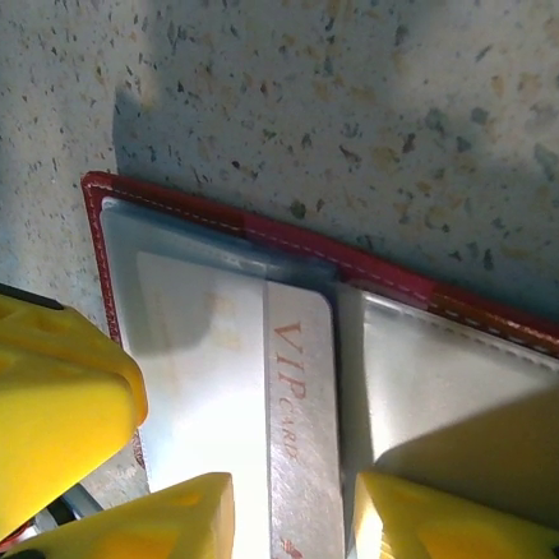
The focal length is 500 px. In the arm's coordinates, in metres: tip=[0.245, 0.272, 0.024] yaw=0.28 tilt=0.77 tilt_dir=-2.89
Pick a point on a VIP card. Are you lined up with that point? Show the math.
VIP card: at (300, 423)
Spot straight below the gripper: (323, 473)
Gap right in the picture ≈ -0.005 m
Gap up in the picture ≈ 0.010 m
Picture right, in the arm's axes = (cos(yaw), sin(yaw)) = (cos(0.28), sin(0.28)) = (0.961, 0.276)
Picture up, in the arm's axes = (-sin(yaw), cos(yaw)) = (-0.276, 0.961)
Move = gap right × picture right + gap up × picture up = -0.005 × (0.961, 0.276) + 0.010 × (-0.276, 0.961) = (-0.008, 0.008) m
New position = tip + move = (0.245, 0.272) + (-0.008, 0.008) = (0.237, 0.280) m
Length of the move = √((-0.008)² + 0.008²) = 0.011 m
Lined up (within 0.02 m)? 0.011 < 0.02, so yes
